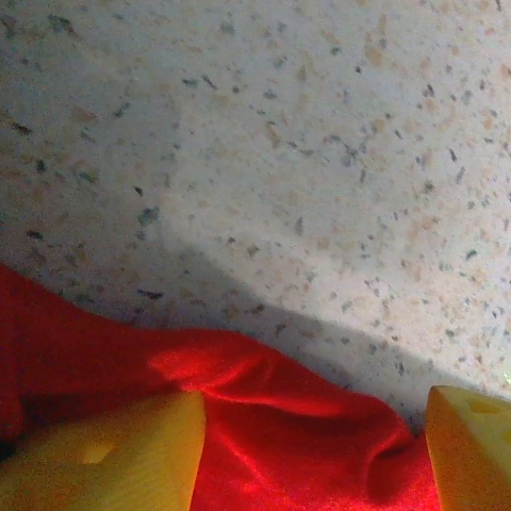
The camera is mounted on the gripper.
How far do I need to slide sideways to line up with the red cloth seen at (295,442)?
The off-center distance of the red cloth seen at (295,442) from the gripper centerline is 0.2 inches to the left.
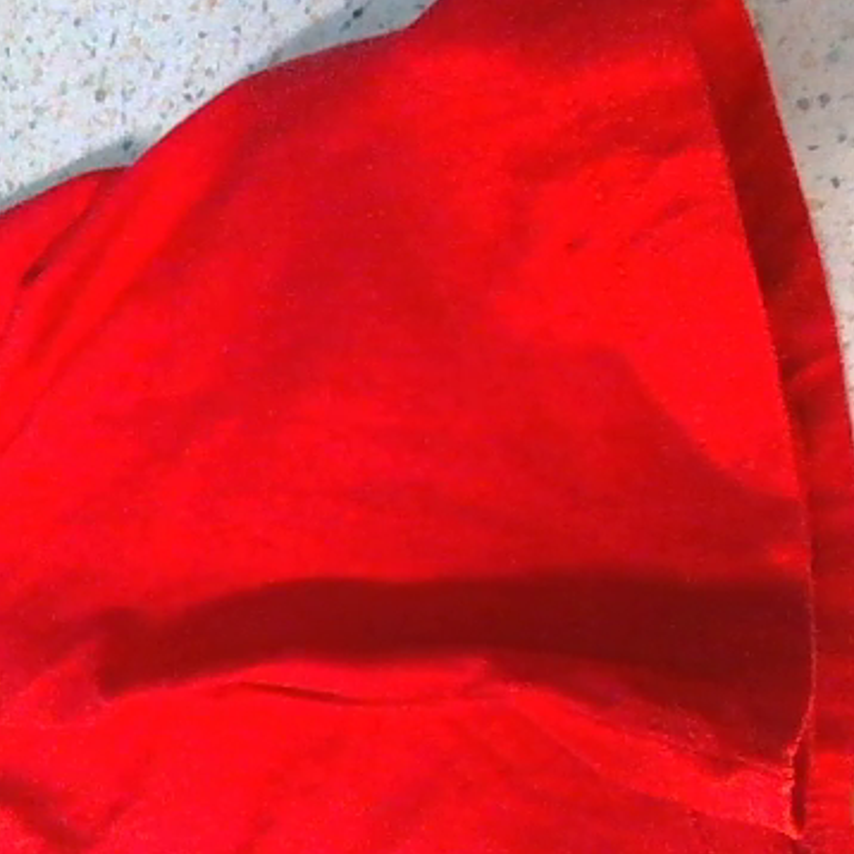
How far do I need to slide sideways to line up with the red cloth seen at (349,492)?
The off-center distance of the red cloth from the gripper centerline is 0.5 inches to the left.
